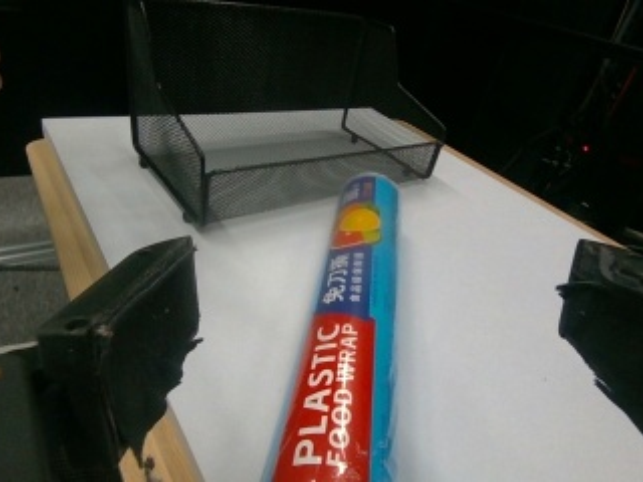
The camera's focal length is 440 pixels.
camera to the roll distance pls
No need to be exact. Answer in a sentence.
In this image, the depth of the roll is roughly 23 centimetres.
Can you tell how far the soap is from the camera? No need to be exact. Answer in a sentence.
I don't see any soap in this image.
